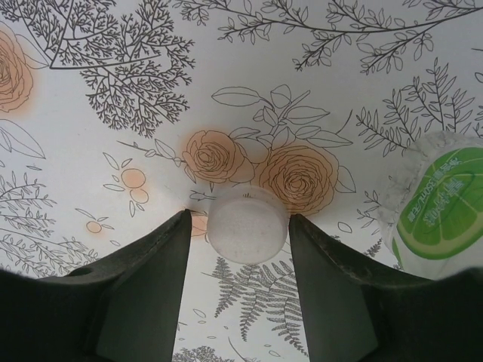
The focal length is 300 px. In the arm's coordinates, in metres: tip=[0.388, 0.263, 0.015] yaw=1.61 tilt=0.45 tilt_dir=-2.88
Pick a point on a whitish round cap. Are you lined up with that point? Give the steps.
Whitish round cap: pixel (248, 225)
Spot straight below the gripper: (239, 217)
Gap right in the image ≈ 0.005 m
Gap up in the image ≈ 0.003 m
Image right, in the arm's axes = (cos(yaw), sin(yaw)) = (cos(1.61), sin(1.61)) = (-0.039, 0.999)
Image up, in the arm's axes = (-sin(yaw), cos(yaw)) = (-0.999, -0.039)
Move = gap right × image right + gap up × image up = 0.005 × (-0.039, 0.999) + 0.003 × (-0.999, -0.039) = (-0.003, 0.005) m
Target = tip + move = (0.388, 0.263) + (-0.003, 0.005) = (0.385, 0.268) m
Length of the move = √((-0.003)² + 0.005²) = 0.006 m
Lined up (within 0.02 m)? 0.006 < 0.02, so yes
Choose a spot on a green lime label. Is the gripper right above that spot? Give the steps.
Green lime label: pixel (434, 215)
Spot straight below the gripper: (239, 217)
Gap right in the image ≈ 0.069 m
Gap up in the image ≈ 0.029 m
Image right, in the arm's axes = (cos(yaw), sin(yaw)) = (cos(1.61), sin(1.61)) = (-0.039, 0.999)
Image up, in the arm's axes = (-sin(yaw), cos(yaw)) = (-0.999, -0.039)
Move = gap right × image right + gap up × image up = 0.069 × (-0.039, 0.999) + 0.029 × (-0.999, -0.039) = (-0.032, 0.068) m
Target = tip + move = (0.388, 0.263) + (-0.032, 0.068) = (0.356, 0.331) m
Length of the move = √((-0.032)² + 0.068²) = 0.075 m
Lined up (within 0.02 m)? 0.075 ≥ 0.02, so no
